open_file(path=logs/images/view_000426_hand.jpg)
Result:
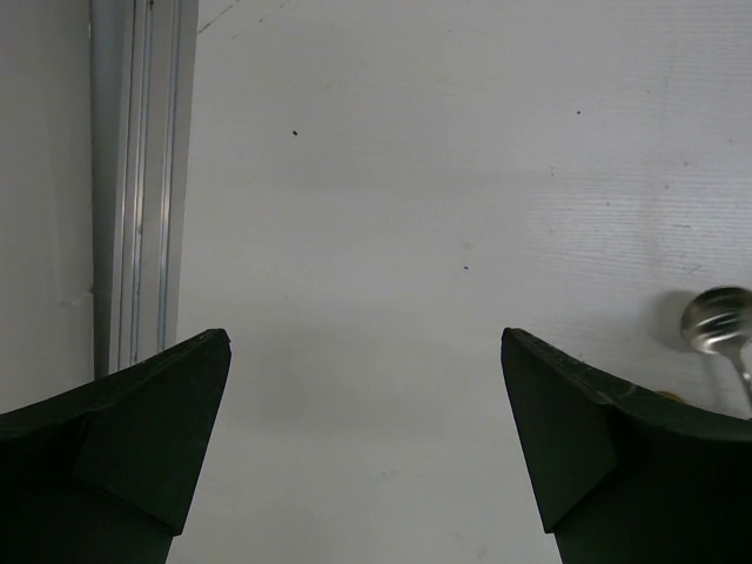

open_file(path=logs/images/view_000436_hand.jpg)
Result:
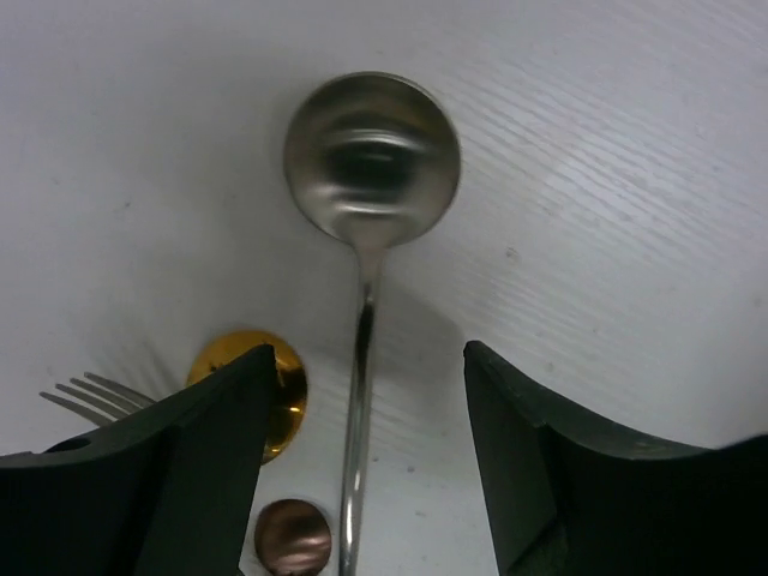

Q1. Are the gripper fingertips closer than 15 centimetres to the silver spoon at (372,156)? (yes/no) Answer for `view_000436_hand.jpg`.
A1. yes

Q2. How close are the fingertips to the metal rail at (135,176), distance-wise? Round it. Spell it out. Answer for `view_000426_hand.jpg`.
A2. thirty-eight centimetres

